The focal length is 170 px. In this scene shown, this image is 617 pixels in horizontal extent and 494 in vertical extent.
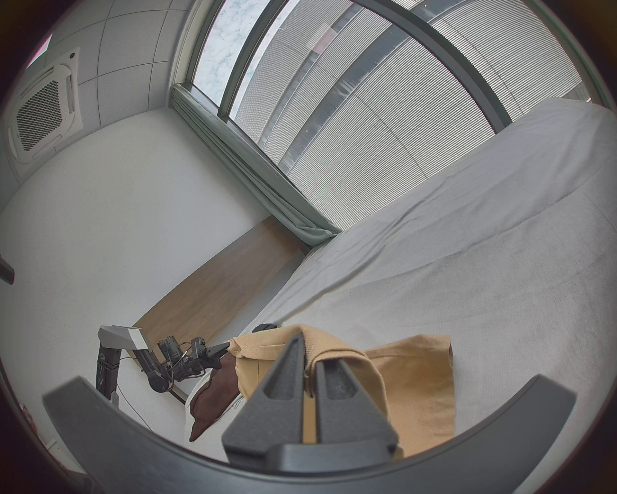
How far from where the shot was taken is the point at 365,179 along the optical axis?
100.8cm

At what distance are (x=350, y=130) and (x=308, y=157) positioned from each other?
355mm

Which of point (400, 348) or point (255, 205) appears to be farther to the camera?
point (255, 205)

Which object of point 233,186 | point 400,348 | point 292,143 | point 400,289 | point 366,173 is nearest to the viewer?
point 400,348

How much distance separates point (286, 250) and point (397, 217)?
0.94 metres

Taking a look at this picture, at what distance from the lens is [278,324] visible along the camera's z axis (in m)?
0.64

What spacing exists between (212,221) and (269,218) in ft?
1.55

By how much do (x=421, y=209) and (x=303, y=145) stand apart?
932 millimetres

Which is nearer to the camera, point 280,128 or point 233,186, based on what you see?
point 280,128

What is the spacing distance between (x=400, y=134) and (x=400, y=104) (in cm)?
17.6

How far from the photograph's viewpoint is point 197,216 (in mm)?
1111

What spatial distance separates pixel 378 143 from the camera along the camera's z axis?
85.0 centimetres

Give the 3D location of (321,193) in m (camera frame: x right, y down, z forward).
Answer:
(0.102, -0.408, 1.225)

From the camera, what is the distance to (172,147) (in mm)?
1158

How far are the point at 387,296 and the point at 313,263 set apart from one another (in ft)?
2.44

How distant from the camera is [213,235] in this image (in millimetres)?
1126

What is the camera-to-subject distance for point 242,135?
126.6 cm

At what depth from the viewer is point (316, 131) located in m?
1.00

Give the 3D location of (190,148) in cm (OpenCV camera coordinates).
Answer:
(-113.7, -96.4, 126.3)

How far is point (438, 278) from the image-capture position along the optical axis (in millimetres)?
259

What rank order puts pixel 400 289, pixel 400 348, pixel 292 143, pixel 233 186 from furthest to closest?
pixel 233 186
pixel 292 143
pixel 400 289
pixel 400 348

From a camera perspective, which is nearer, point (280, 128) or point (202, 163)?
point (280, 128)

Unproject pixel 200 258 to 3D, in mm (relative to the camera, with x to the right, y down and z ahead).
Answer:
(-734, 70, 1019)
